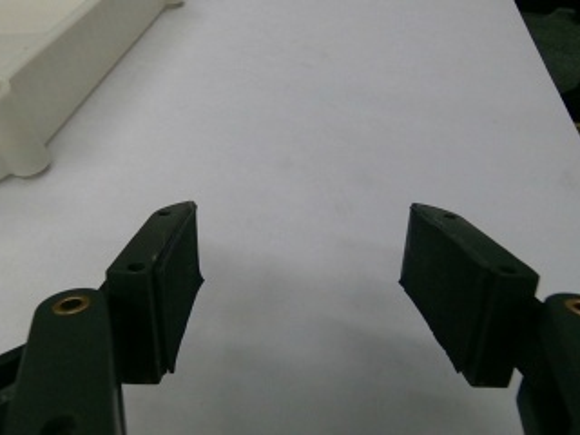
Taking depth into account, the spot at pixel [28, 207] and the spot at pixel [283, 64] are 14.0 cm apart.
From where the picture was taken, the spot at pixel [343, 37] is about 22.8 cm away.
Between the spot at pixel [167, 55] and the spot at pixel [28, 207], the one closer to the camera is the spot at pixel [28, 207].
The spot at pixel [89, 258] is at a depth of 13.0 cm.
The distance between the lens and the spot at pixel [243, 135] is 17.2 cm.
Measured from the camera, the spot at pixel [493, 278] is 7.0 cm away.
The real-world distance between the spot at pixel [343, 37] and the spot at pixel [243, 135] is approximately 10.1 cm.
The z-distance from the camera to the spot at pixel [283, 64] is 20.8 cm.
